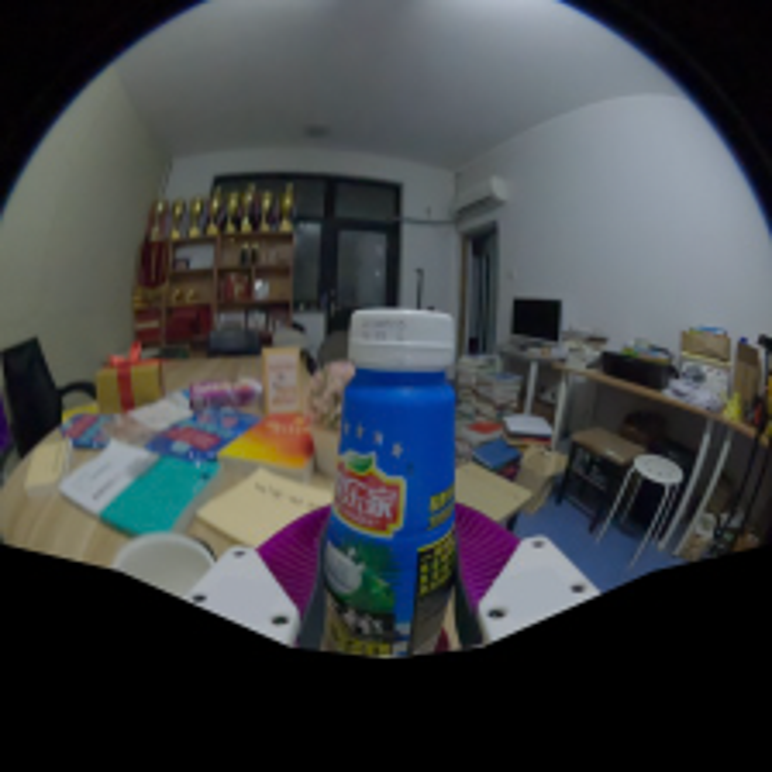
Does the white cap seen at (401, 339) have a width above 3cm? (yes/no)
No.
Imagine the robot picked up the dark doorway and placed it at the white cap seen at (401, 339). Would it have moved the object closer to the camera or farther from the camera?
closer
Does the dark doorway lie closer to the camera than the blue bottle, or farther from it?
farther
Image-space vertical direction needed to move the white cap seen at (401, 339) onto the blue bottle: up or down?
down
Image-space vertical direction needed to move the dark doorway onto the blue bottle: up or down?
down
